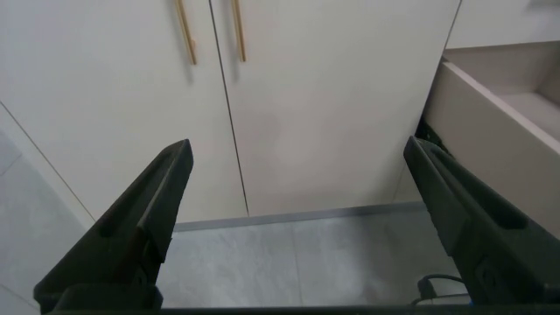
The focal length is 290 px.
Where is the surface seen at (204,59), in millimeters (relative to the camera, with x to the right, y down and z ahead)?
(-124, -168, 479)

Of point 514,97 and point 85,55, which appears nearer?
point 85,55

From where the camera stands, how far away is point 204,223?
83.9cm

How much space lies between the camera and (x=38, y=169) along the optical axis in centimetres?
59.6

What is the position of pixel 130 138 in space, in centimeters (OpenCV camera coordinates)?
(-29.4, -4.3, 56.9)

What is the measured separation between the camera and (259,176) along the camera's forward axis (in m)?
0.677

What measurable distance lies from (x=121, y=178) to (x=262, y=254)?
1.356 ft

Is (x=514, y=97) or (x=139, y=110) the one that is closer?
(x=139, y=110)

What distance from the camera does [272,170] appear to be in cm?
66.8

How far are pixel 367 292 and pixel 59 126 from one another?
2.539ft

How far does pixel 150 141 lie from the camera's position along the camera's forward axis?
0.578 meters

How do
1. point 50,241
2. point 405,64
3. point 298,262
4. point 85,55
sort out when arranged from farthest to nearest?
point 298,262, point 50,241, point 405,64, point 85,55

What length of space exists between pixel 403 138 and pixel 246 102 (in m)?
0.363

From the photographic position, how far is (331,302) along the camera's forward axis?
0.709 m

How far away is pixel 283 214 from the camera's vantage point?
855 millimetres

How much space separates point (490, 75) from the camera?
654 millimetres

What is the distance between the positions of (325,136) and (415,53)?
226 mm
